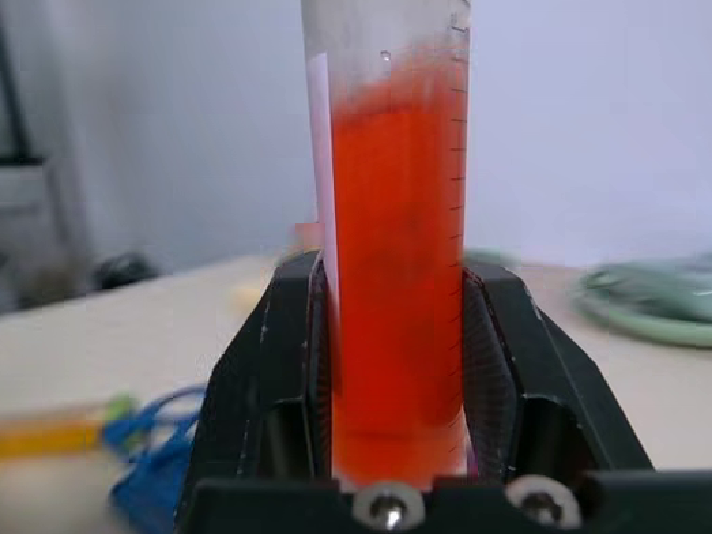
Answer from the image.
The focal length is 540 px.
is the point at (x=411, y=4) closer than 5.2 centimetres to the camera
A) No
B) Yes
A)
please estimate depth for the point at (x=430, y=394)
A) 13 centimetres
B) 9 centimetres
B)
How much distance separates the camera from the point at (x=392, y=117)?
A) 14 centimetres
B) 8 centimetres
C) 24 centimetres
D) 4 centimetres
B)
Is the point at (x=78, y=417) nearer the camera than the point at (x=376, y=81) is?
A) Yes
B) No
B)
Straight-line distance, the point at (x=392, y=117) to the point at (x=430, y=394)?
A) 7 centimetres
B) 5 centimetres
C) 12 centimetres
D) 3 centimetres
B)
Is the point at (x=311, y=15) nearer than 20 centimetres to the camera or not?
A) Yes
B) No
A)
